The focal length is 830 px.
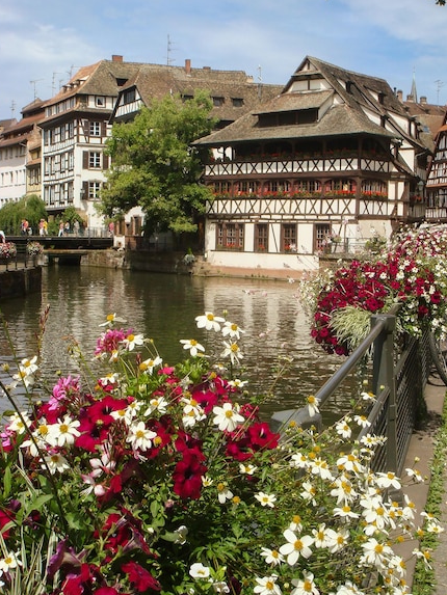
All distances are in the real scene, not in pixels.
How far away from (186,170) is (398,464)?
154ft

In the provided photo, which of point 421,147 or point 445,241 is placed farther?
point 421,147

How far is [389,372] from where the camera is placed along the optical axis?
506 centimetres

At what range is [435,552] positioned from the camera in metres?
4.53

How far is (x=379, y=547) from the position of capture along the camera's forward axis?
97.4 inches

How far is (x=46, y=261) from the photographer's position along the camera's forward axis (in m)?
60.0

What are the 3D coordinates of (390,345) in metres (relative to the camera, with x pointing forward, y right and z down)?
(5.11, 1.03, 0.29)

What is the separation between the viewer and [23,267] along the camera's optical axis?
3570cm

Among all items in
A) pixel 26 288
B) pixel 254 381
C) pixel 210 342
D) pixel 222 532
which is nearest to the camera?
pixel 222 532

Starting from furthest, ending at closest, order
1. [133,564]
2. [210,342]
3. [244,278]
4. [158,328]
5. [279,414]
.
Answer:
[244,278]
[158,328]
[210,342]
[279,414]
[133,564]

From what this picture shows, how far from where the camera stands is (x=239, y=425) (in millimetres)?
2883

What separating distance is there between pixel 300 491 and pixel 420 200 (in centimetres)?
5425

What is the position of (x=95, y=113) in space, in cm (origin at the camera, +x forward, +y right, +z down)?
(7224, -1117, -1601)

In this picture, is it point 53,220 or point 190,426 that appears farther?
point 53,220

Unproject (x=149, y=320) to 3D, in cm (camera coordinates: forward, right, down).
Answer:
(2421, -216, 67)

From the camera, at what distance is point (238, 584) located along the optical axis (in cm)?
243

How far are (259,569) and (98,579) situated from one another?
22.4 inches

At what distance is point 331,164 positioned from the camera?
45990 millimetres

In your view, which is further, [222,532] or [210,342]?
[210,342]

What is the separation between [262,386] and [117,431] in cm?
1167

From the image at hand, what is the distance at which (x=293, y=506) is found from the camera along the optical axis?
8.73 ft

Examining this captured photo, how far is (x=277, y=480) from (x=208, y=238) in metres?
49.6

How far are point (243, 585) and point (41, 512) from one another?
2.02ft
